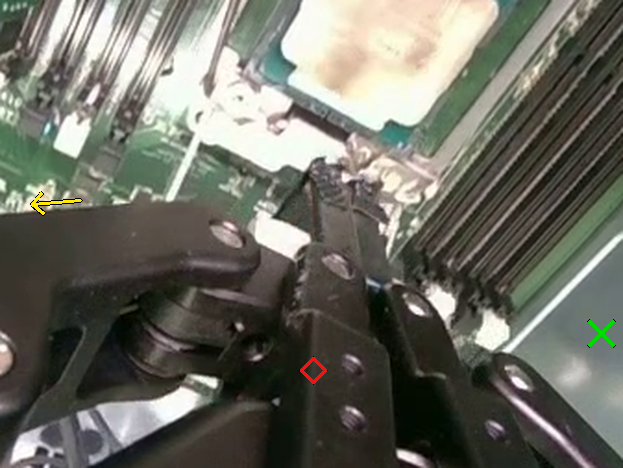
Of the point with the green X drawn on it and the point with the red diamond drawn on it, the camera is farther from the point with the green X drawn on it.
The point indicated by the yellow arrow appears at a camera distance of 216 mm.
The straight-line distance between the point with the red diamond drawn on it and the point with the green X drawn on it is 146 mm.
